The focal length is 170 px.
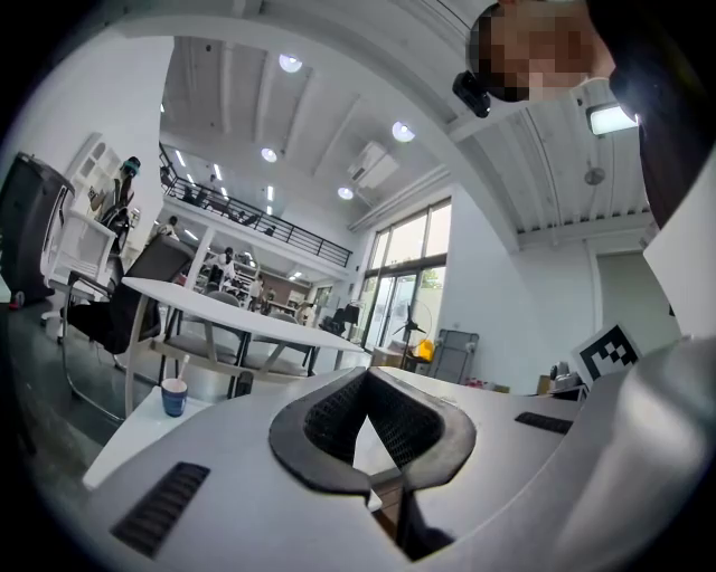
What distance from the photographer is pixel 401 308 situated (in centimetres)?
398.1

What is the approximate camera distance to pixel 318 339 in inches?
32.92

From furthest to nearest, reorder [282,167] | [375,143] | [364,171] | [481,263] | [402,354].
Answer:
[282,167]
[364,171]
[375,143]
[402,354]
[481,263]

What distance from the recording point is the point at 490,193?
1.304 metres

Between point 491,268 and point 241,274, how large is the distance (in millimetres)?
6560

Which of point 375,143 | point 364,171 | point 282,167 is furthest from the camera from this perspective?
point 282,167

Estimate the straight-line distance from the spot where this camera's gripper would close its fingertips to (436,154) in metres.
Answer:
1.649

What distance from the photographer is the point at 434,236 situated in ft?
12.500

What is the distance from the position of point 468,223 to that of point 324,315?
4929 mm

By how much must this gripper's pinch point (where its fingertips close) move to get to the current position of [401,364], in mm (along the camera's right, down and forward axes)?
(641, 1237, 2415)

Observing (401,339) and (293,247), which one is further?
(293,247)

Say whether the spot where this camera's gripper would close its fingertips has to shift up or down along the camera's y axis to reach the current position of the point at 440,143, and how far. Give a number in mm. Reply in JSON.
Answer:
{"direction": "up", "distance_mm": 1164}

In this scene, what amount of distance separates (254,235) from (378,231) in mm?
4369

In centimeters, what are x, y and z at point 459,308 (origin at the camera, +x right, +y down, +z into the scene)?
(158.6, 39.1, 248.1)

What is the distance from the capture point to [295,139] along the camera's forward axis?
13.832 ft

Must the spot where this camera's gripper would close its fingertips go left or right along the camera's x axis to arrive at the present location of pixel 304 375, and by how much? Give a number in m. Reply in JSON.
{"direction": "left", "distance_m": 0.368}

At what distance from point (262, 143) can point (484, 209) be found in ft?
23.286

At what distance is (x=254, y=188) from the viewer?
16.522 ft

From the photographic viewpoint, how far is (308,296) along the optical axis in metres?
6.238

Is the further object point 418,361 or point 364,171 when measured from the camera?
point 364,171

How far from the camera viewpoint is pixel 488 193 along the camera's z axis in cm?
129.0

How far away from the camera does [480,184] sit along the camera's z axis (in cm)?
123.9

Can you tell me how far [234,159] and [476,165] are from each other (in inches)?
287.13

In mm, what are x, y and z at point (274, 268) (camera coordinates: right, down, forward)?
(-3214, -602, 5904)

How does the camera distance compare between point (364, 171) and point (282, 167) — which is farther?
point (282, 167)

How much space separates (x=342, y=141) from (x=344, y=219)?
294.2 cm

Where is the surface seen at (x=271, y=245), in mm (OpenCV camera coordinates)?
(-3030, -1346, 5267)
